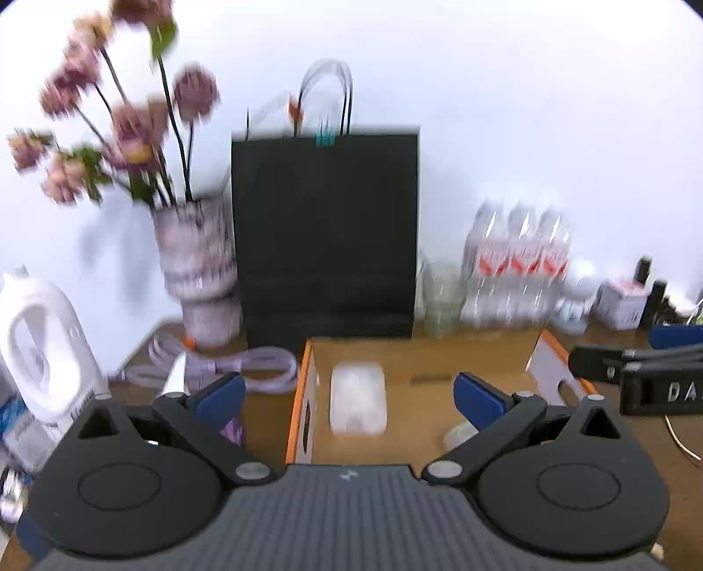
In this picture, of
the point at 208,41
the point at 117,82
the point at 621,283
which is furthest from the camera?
the point at 621,283

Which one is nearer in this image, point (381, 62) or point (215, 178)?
point (381, 62)

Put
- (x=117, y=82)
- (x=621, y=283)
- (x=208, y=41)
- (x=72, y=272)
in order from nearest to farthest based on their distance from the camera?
1. (x=117, y=82)
2. (x=208, y=41)
3. (x=621, y=283)
4. (x=72, y=272)

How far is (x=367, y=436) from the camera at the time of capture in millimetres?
350

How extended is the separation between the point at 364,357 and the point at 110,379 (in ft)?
1.355

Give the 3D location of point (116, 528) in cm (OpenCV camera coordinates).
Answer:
(-4.0, 4.0, 3.4)

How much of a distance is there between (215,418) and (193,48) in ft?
1.960

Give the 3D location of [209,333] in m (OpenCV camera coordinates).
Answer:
(-0.234, 0.064, 0.510)

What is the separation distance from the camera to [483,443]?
68mm

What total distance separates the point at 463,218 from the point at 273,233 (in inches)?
12.38

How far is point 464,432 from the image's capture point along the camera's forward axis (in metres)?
0.287

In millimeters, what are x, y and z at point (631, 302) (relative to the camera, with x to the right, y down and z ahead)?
(578, 16, 490)

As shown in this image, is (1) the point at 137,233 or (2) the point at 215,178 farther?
(1) the point at 137,233

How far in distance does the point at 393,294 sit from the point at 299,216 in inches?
6.67

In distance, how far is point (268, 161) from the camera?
0.395 meters

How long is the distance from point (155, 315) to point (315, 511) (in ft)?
2.374

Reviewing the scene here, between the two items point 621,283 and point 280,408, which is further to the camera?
point 621,283

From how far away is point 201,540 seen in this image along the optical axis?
37mm

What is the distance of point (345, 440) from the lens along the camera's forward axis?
0.346m

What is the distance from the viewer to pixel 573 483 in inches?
1.80

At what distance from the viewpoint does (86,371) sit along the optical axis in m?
0.286

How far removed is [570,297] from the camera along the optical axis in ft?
1.697

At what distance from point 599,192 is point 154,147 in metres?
0.738
